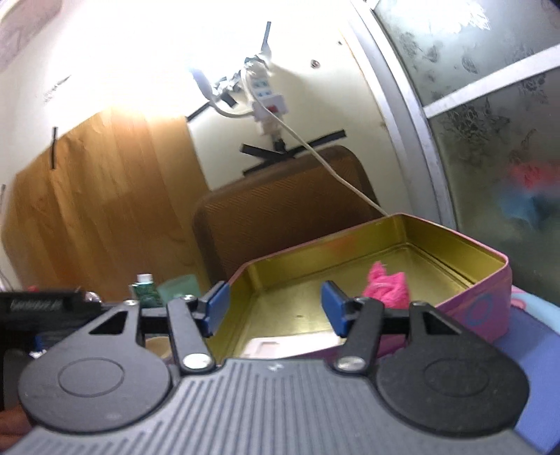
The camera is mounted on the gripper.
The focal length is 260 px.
The spot at column 273, row 329 is more remote from the camera than the pink tin box near column 469, row 317 by 18.9 cm.
The range from the camera to the spot at column 281, row 208 is 49.3 cm.
From the look of it, the brown case near column 291, row 207 is 49.3 cm from the camera.
The spot at column 173, row 118 sits 49.6 cm from the camera.
